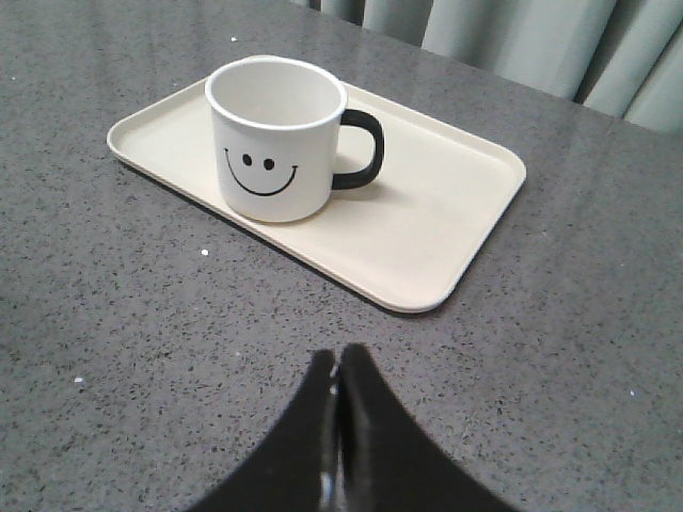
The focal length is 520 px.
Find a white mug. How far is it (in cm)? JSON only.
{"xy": [279, 109], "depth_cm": 40.5}
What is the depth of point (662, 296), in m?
0.379
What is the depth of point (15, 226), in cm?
36.4
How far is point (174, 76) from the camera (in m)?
0.528
